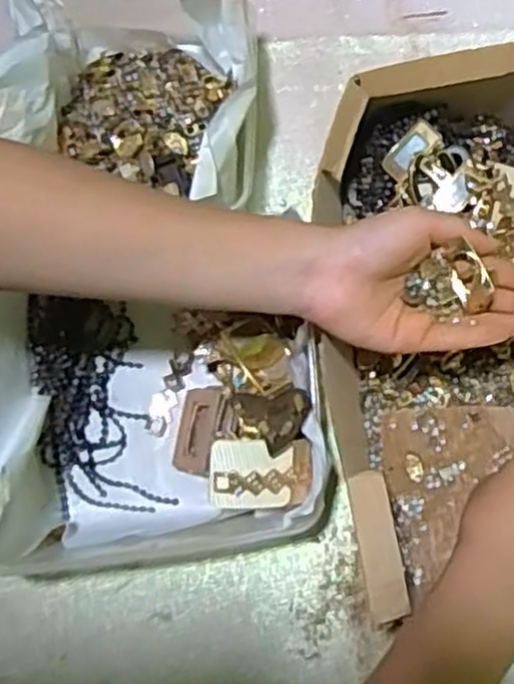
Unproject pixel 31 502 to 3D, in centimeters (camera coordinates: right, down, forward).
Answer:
(-13.4, 9.3, 51.4)

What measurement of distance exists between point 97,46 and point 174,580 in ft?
1.233

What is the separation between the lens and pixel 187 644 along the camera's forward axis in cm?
51.8

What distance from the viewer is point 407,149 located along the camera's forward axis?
18.96 inches

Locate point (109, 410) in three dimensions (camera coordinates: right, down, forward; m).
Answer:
(-0.095, 0.042, 0.543)

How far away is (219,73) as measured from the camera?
21.74 inches

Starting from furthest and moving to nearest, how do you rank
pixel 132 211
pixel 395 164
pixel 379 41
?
pixel 379 41 > pixel 395 164 > pixel 132 211

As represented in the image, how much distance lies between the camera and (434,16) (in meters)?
0.560

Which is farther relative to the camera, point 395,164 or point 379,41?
point 379,41

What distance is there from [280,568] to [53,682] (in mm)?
150

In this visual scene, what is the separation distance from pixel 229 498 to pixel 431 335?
156mm

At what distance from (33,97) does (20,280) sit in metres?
0.183

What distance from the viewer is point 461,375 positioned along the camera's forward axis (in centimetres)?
51.2

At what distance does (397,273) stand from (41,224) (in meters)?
0.187

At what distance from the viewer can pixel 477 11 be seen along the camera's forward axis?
55.5cm

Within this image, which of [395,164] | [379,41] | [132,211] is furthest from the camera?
[379,41]

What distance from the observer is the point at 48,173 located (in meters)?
0.365

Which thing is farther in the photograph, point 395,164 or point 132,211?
point 395,164

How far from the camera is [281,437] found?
460 millimetres

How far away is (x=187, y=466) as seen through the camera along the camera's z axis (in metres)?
0.523

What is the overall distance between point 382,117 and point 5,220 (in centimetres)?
26.4

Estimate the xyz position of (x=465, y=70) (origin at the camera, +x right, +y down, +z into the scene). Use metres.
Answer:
(0.131, -0.172, 0.446)
